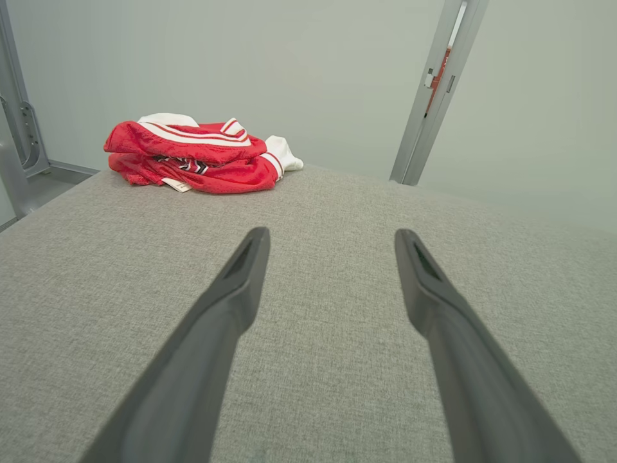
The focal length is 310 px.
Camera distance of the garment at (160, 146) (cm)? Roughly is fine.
33 centimetres

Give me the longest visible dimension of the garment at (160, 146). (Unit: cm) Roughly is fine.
23 centimetres

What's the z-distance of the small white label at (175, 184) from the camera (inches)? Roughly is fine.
14 inches

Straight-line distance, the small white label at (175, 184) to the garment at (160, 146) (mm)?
42 millimetres

